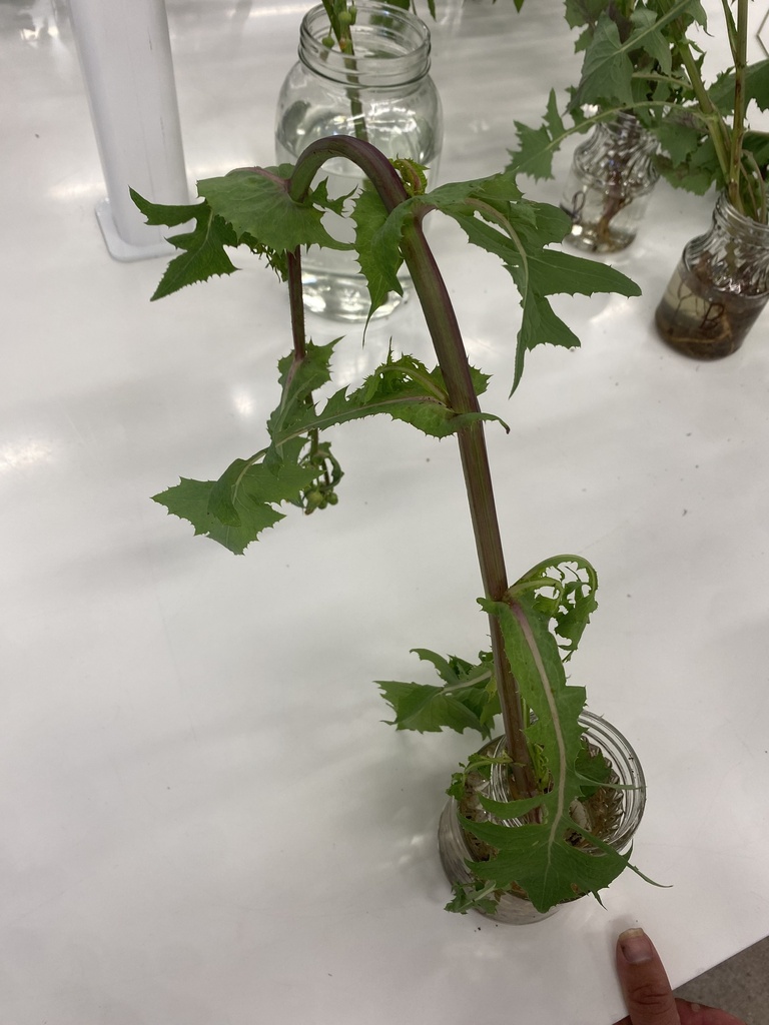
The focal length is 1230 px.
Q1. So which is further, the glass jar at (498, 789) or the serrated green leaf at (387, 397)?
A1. Looks like the glass jar.

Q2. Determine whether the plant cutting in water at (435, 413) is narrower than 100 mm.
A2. no

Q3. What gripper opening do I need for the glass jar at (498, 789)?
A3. Looks like 72 mm.

